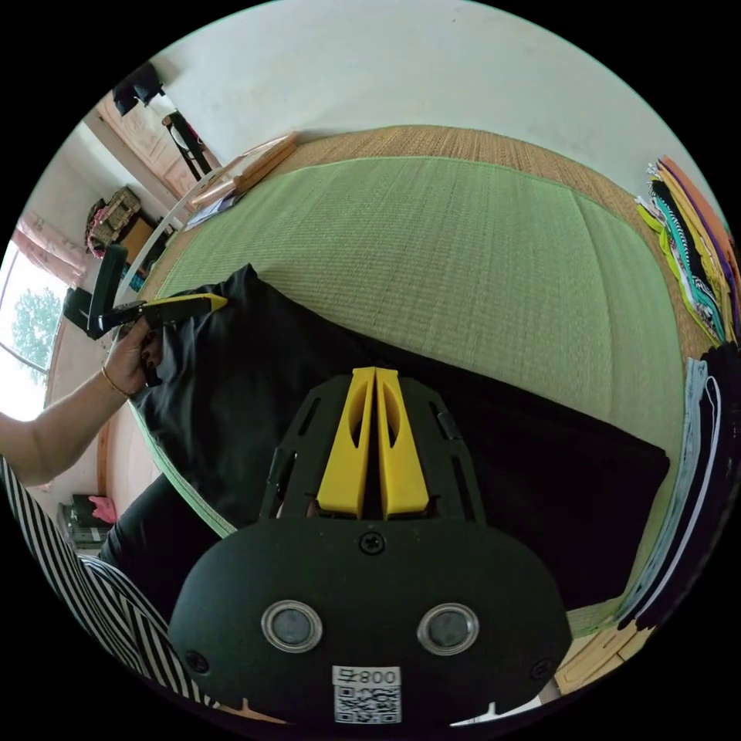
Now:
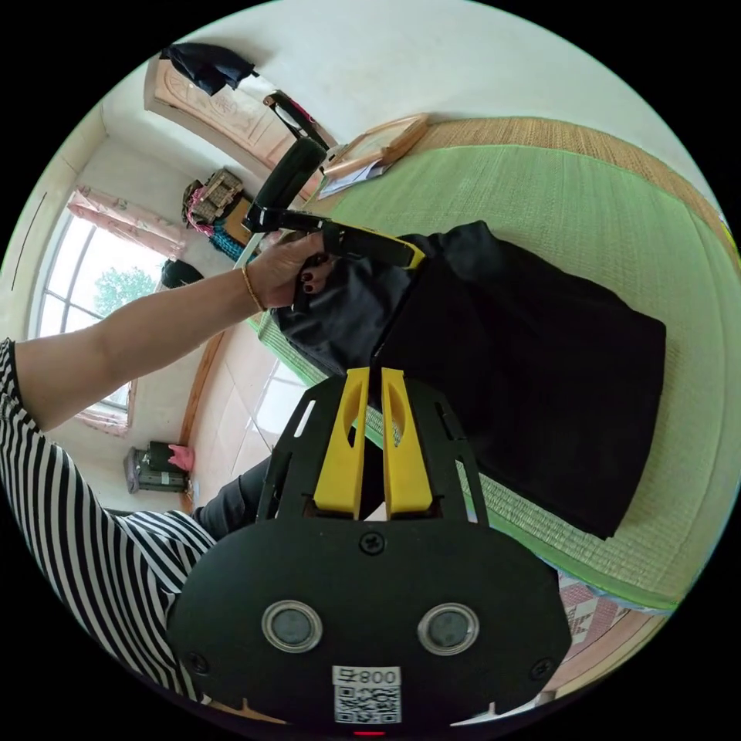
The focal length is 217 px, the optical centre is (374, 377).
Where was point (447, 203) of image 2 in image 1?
[260, 239]
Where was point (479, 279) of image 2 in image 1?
[243, 337]
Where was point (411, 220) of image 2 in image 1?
[228, 262]
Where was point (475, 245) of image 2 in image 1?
[248, 295]
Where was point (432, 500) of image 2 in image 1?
on the gripper
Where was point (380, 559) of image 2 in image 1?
on the gripper
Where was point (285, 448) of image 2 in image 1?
on the gripper
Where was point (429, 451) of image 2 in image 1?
on the gripper
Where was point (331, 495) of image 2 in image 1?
on the gripper
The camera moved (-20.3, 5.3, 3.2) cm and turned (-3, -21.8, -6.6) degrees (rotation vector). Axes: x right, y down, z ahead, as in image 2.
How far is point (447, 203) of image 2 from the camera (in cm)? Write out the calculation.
Match in image 1: (260, 239)
Lens distortion: too large to triangulate
Depth by eye ~ 35.3 cm
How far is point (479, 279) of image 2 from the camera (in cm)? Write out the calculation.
Match in image 1: (243, 337)
Lens distortion: too large to triangulate
Depth by eye ~ 26.2 cm
